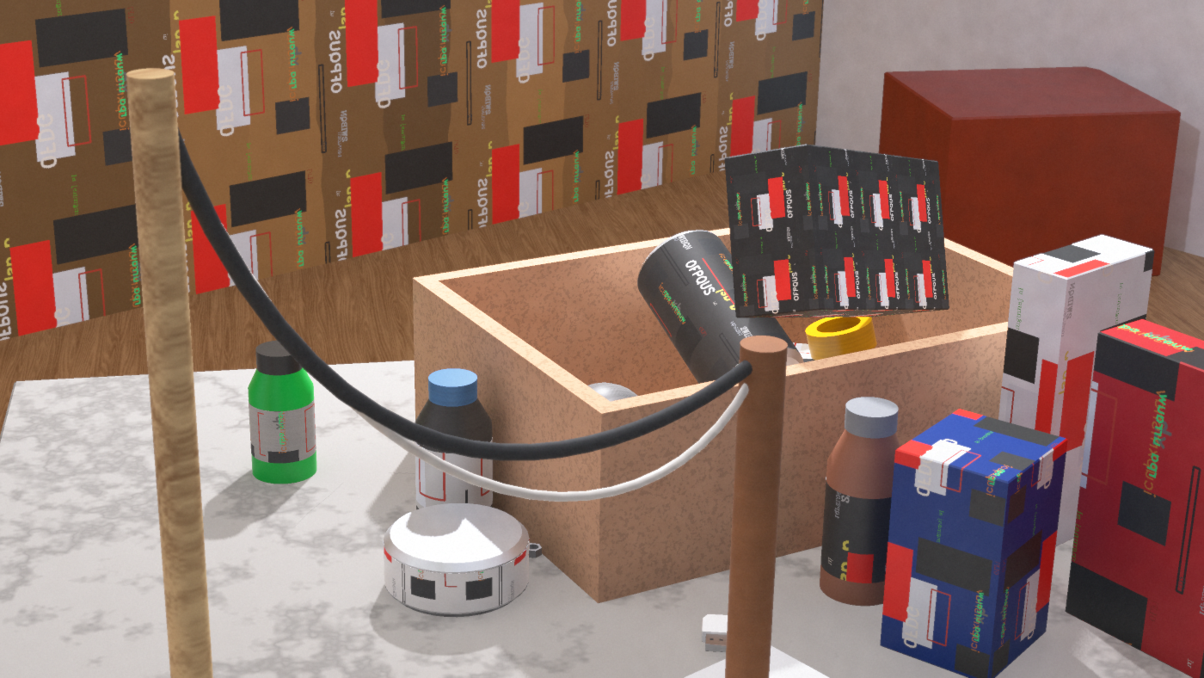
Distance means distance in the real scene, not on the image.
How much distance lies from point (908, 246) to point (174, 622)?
0.694 metres

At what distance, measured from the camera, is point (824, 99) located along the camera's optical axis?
478.8 centimetres

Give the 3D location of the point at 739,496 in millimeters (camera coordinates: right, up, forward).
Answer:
(66, -76, 910)

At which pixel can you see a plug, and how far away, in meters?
[715,632], 1.058 meters

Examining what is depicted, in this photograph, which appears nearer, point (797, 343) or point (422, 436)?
point (422, 436)

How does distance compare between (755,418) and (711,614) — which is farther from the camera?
(711,614)

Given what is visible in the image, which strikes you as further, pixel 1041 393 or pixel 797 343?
pixel 797 343

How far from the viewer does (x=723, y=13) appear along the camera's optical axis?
449.3 centimetres

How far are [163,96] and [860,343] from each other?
772 millimetres

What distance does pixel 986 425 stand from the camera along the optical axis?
104.9cm

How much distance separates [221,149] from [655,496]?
8.971 feet

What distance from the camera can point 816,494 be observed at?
115.8 centimetres

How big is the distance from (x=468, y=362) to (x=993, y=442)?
352 millimetres

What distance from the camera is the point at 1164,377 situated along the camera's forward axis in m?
1.008

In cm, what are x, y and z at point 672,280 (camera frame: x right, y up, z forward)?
(4.7, 3.9, 125.6)

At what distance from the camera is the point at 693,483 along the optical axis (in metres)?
1.107

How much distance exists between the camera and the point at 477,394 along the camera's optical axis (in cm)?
120.6

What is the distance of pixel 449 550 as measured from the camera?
1.085 metres
